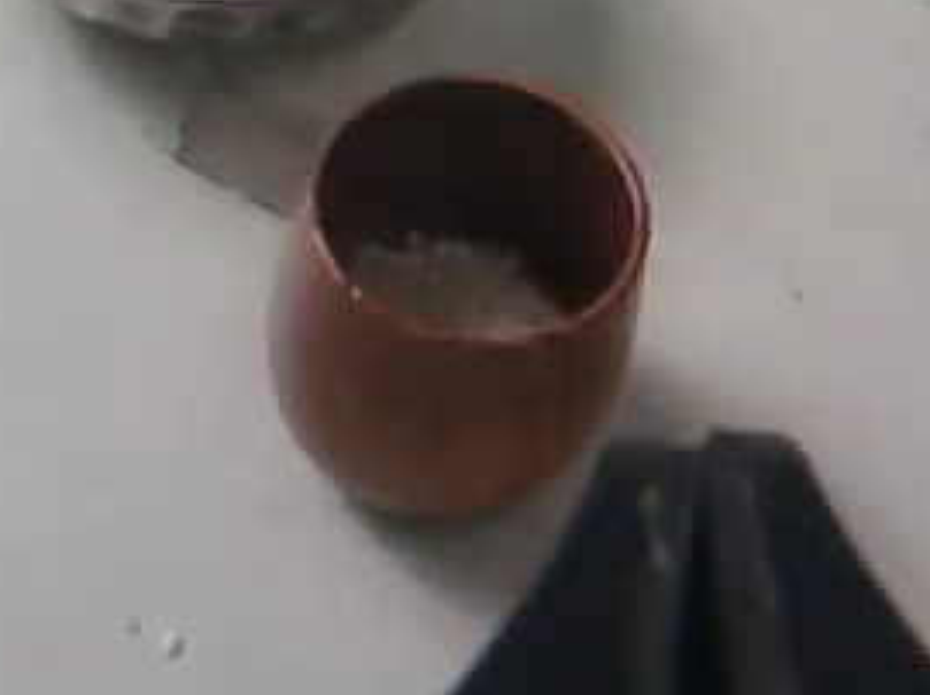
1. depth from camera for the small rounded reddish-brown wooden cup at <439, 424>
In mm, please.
About 318 millimeters
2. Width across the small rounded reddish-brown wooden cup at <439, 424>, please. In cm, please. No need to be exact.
About 7 centimeters
